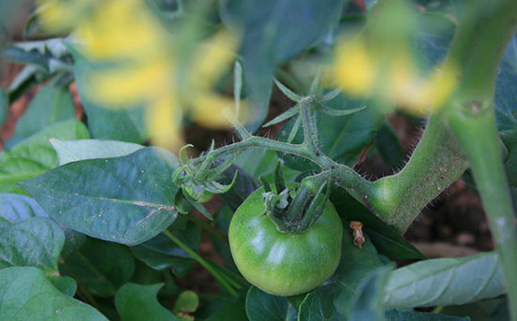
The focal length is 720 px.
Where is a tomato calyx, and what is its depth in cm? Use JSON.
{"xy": [294, 204], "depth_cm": 25.4}
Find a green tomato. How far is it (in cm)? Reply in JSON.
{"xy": [284, 249], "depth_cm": 25.6}
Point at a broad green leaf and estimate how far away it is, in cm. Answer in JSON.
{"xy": [112, 196], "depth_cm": 29.2}
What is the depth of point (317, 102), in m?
0.281
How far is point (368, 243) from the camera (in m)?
0.290
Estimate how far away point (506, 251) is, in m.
0.207
